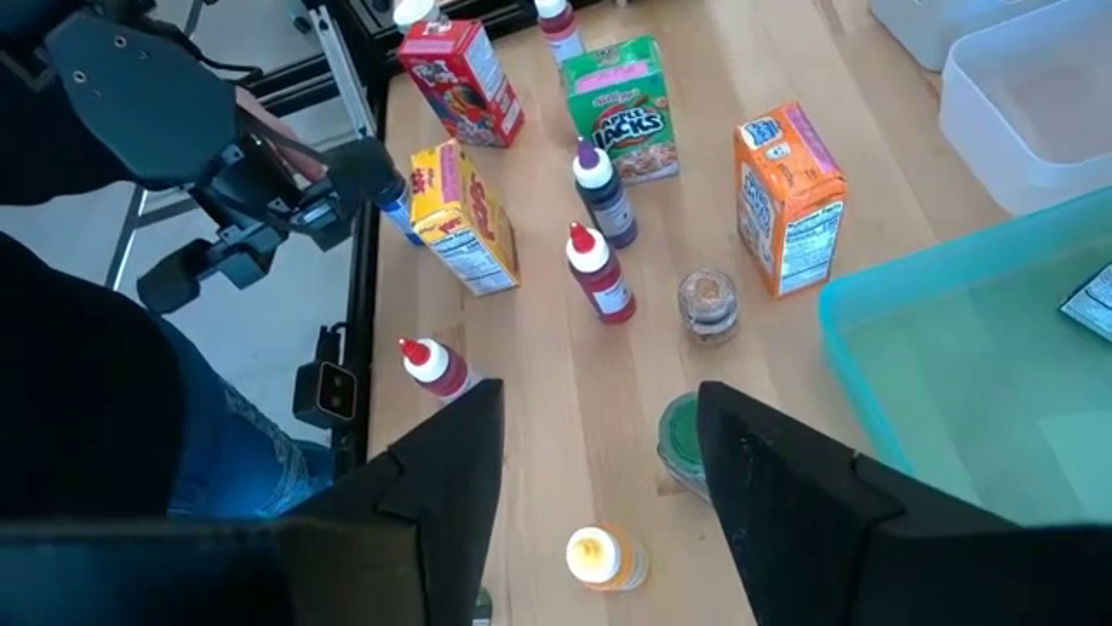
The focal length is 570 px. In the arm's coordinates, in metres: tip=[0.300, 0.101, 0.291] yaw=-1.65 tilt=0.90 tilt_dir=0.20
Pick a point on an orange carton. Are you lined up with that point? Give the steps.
Orange carton: at (786, 167)
Spot straight below the gripper: (724, 548)
Error right in the image ≈ 0.071 m
Error up in the image ≈ 0.193 m
Image right, in the arm's axes = (cos(yaw), sin(yaw)) = (cos(-1.65), sin(-1.65)) = (-0.079, -0.997)
Image up, in the arm's axes = (-sin(yaw), cos(yaw)) = (0.997, -0.079)
Move = error right * image right + error up * image up = 0.071 * (-0.079, -0.997) + 0.193 * (0.997, -0.079) = (0.187, -0.086) m
New position = tip + move = (0.300, 0.101) + (0.187, -0.086) = (0.487, 0.015) m
Distance to move = sqrt(0.187^2 + (-0.086)^2) = 0.206 m
Lined up (within 0.02 m)? 0.206 >= 0.02, so no
